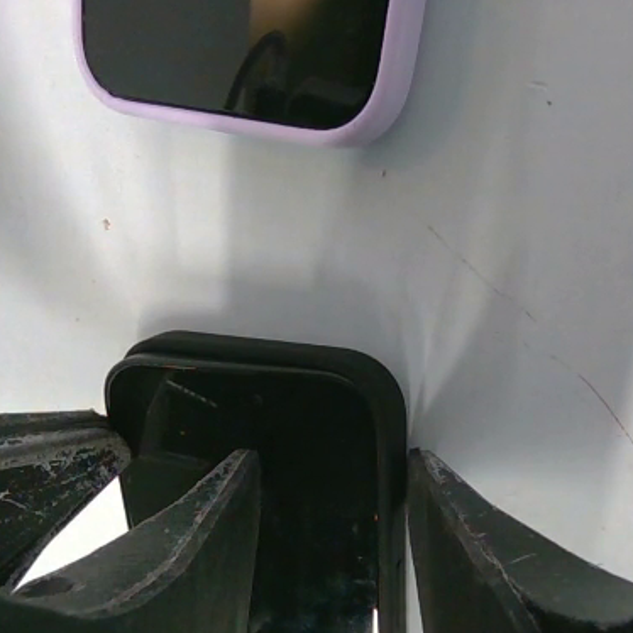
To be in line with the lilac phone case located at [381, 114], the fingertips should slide 0.01 m right.
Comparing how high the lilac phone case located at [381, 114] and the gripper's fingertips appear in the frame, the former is higher.
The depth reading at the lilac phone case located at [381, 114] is 0.12 m.
